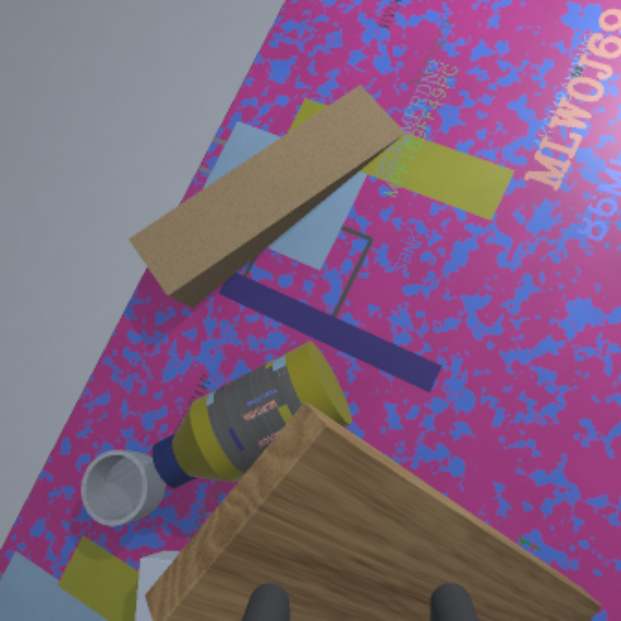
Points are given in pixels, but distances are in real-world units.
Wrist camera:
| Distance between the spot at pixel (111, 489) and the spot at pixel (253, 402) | 13.3 centimeters |
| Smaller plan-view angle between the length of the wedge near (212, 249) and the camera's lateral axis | 37 deg |
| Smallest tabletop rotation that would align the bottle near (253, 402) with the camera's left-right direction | 24 deg |
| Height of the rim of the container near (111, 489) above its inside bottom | 2.0 centimeters |
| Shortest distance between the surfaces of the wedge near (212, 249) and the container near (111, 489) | 10.0 centimeters |
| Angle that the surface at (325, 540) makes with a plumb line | 35 deg |
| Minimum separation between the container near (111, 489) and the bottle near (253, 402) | 1.5 centimeters |
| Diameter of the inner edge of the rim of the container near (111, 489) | 4.0 centimeters |
